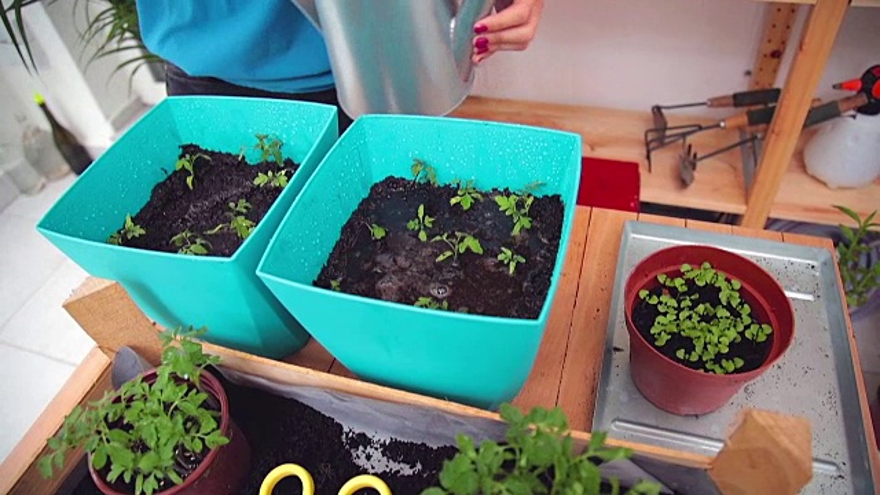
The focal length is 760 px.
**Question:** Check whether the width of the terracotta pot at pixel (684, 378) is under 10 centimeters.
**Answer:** no

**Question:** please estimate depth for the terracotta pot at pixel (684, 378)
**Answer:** The terracotta pot at pixel (684, 378) sits about 0.696 meters away.

